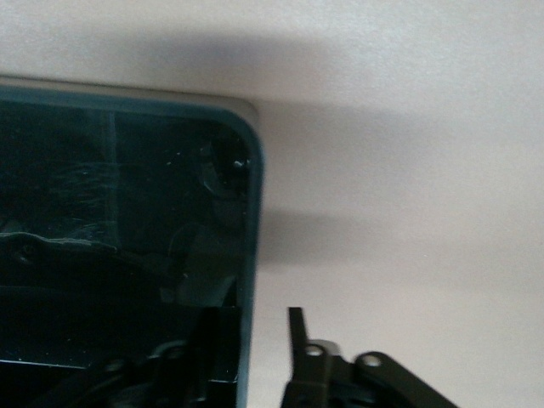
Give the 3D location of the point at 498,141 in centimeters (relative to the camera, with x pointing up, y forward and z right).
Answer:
(3.6, 18.2, 12.5)

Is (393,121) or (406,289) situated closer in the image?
(393,121)

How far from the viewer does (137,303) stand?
0.744 feet

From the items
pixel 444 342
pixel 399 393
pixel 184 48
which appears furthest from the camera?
pixel 444 342

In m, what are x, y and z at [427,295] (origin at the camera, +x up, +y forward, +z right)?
(-0.062, 0.227, 0.107)

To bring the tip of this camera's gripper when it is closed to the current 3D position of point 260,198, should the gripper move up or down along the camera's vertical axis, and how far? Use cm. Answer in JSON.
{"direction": "up", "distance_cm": 6.3}

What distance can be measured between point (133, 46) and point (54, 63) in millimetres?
46

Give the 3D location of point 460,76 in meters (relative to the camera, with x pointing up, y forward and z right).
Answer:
(0.067, 0.170, 0.097)

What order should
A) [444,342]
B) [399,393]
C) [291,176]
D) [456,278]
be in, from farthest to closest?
[444,342] > [456,278] > [291,176] > [399,393]

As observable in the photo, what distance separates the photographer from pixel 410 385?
0.312 ft

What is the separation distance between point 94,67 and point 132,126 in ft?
0.13

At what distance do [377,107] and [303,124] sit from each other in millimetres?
41

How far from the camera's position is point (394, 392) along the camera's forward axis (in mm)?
92

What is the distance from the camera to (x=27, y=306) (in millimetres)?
230

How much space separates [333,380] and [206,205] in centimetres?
11.8

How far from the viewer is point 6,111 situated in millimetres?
173

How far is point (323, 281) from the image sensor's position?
0.23m

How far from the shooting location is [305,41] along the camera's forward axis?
167 millimetres

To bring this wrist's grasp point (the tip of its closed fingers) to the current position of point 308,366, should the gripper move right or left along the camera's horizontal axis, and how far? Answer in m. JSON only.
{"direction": "right", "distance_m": 0.022}

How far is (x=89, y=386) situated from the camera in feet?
0.32

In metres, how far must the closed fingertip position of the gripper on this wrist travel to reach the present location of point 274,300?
0.07

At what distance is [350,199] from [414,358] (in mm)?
145

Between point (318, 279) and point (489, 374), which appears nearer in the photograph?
point (318, 279)

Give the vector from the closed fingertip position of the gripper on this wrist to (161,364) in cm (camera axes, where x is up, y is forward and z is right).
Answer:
(0.6, -5.4, -2.7)

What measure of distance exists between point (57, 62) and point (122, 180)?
72 mm

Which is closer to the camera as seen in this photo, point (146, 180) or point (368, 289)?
point (146, 180)

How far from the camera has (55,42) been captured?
0.566 feet
